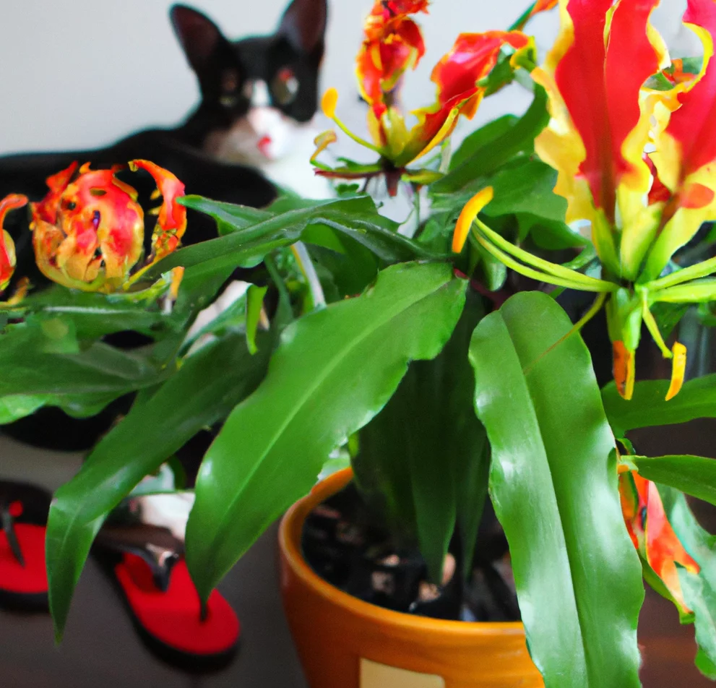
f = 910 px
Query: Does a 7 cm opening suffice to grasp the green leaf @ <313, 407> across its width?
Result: yep
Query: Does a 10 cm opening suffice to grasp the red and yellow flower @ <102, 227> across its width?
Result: yep
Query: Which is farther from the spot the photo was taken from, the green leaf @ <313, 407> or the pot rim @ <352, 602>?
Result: the pot rim
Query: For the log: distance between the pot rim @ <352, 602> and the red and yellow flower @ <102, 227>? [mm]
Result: 205 mm
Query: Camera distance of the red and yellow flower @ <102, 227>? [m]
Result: 0.424 m
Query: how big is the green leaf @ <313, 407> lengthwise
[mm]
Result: 138 mm
